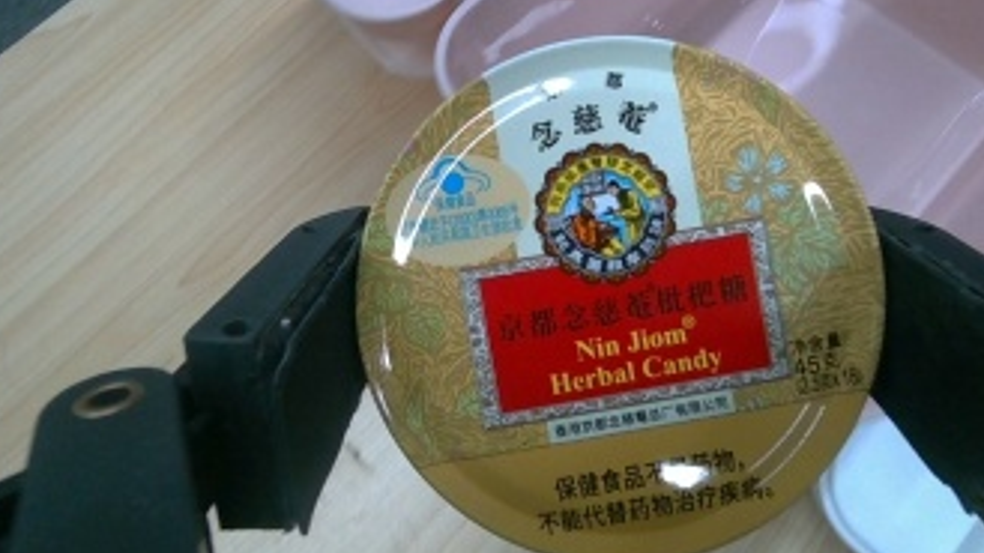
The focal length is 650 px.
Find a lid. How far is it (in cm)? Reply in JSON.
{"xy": [623, 285], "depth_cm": 8.0}
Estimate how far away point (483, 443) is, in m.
0.080
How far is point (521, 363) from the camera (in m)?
0.080
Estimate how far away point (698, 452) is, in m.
0.079
